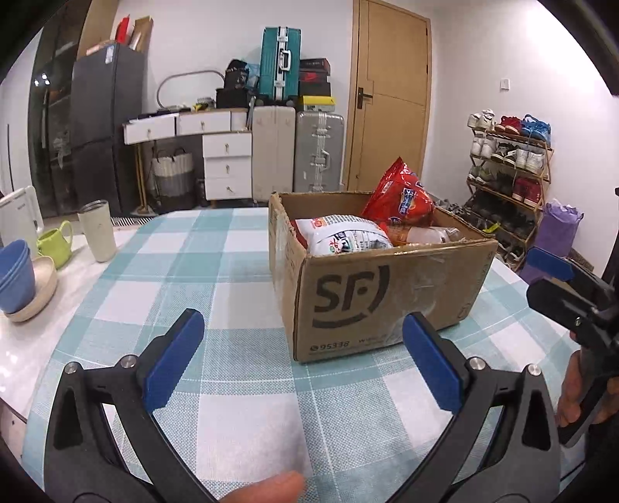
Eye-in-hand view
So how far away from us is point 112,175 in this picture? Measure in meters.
approximately 1.336 meters
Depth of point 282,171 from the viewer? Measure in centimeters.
approximately 166.9 centimeters
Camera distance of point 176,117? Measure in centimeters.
approximately 130.6 centimeters
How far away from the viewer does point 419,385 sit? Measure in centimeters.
approximately 16.1 centimeters
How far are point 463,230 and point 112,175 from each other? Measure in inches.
approximately 80.8 inches
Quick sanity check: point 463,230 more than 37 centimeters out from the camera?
nope
